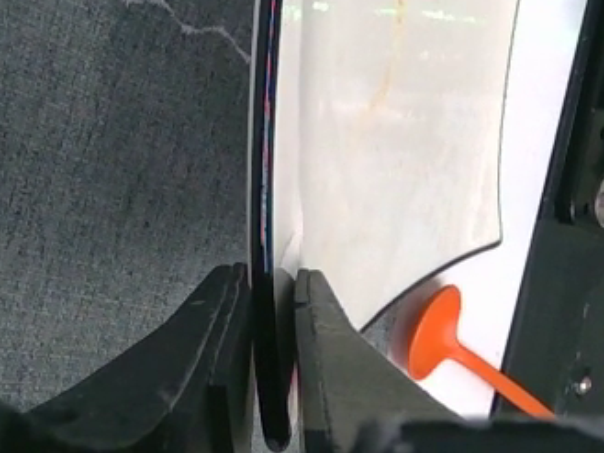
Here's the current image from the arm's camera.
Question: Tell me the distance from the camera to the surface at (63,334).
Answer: Estimated at 7.5 inches.

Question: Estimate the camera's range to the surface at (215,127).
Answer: It's roughly 8.3 inches from the lens.

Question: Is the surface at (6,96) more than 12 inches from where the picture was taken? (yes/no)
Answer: no

